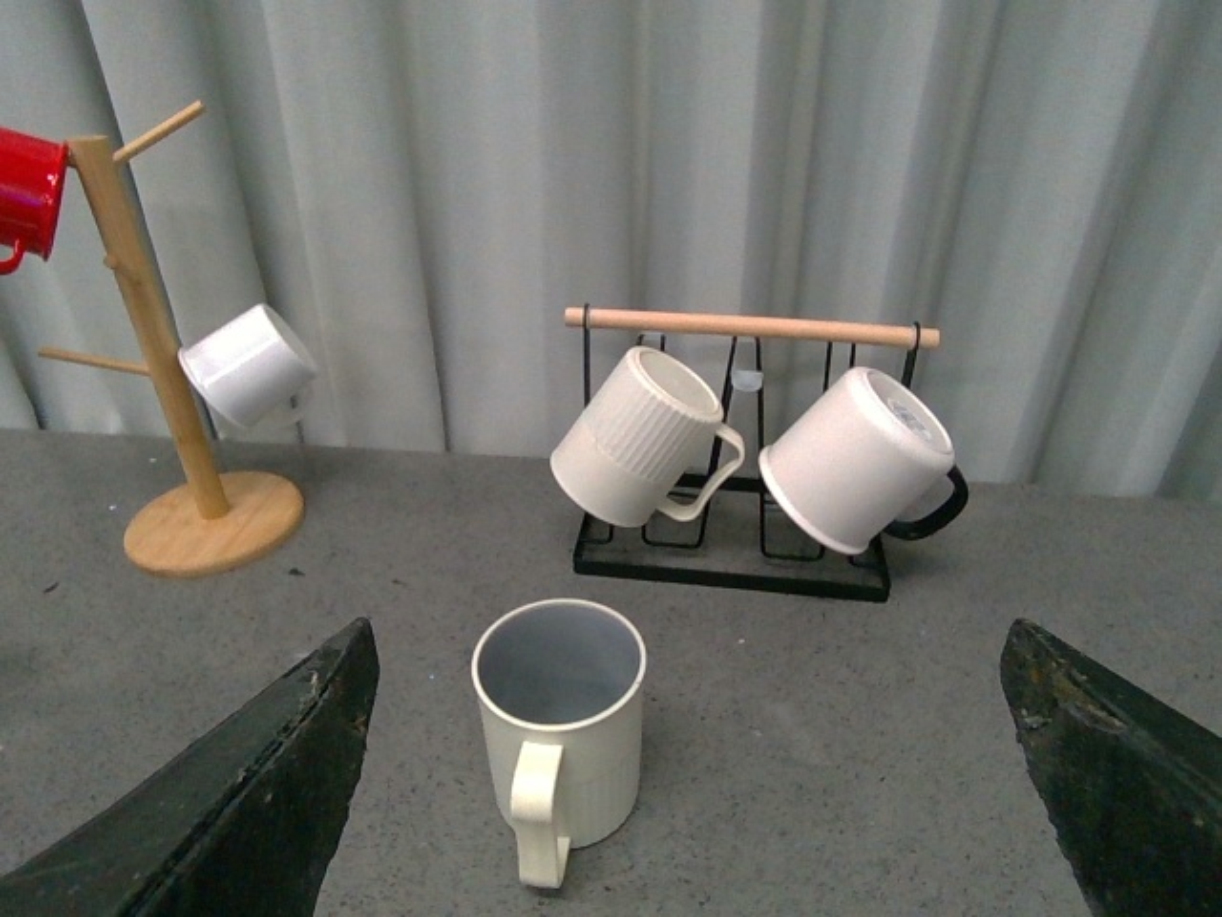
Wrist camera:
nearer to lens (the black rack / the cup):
The cup
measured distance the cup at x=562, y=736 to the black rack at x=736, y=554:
283 millimetres
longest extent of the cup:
121 millimetres
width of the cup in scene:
72 millimetres
